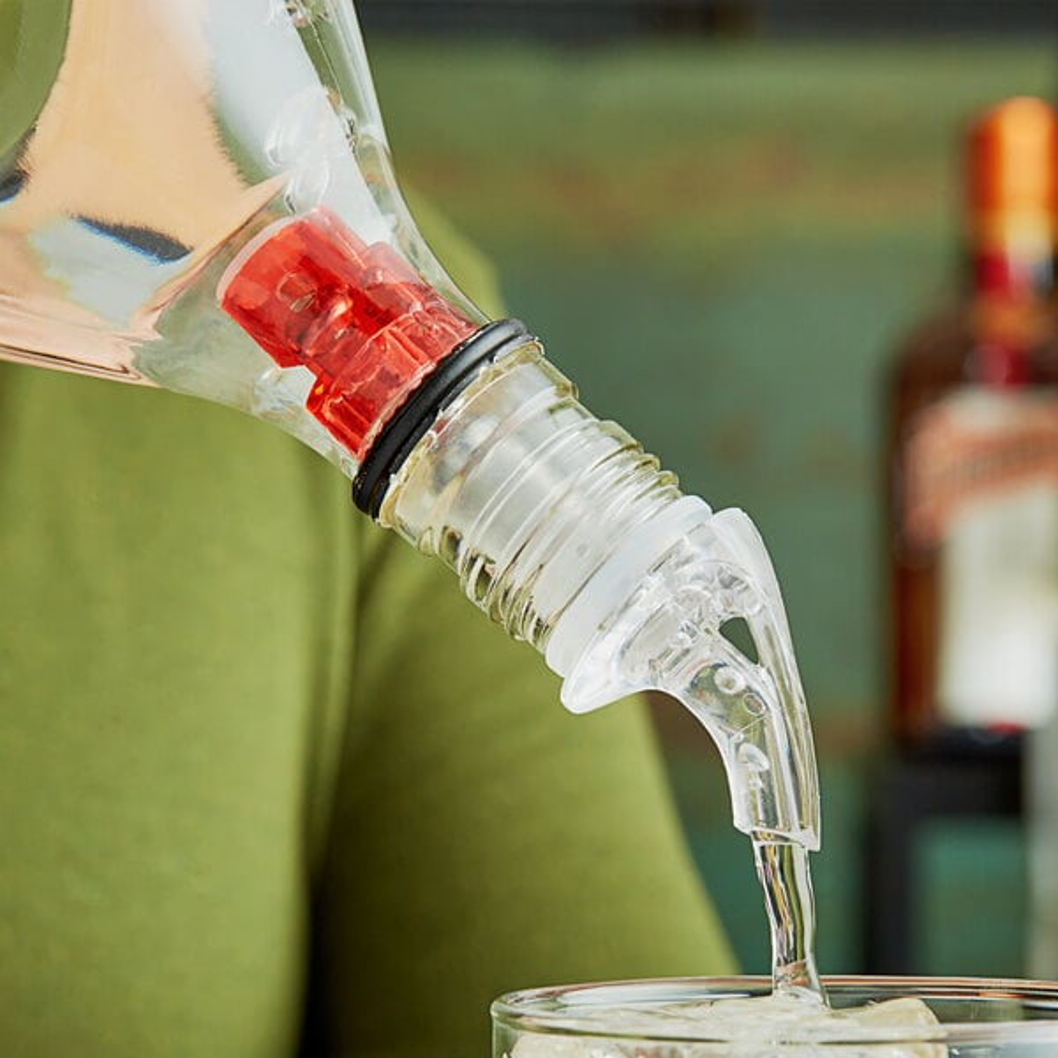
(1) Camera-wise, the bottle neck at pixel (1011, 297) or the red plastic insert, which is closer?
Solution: the red plastic insert
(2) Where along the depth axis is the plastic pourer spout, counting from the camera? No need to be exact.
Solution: 406mm
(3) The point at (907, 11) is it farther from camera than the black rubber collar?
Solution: yes
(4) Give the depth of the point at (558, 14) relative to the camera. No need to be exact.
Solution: 1217mm
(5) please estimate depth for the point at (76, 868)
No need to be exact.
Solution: 609mm
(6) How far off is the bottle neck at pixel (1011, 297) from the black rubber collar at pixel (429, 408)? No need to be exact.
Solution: 743mm
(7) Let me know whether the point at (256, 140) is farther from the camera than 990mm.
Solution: no
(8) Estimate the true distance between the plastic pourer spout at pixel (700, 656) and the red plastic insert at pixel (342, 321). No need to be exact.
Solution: 70mm
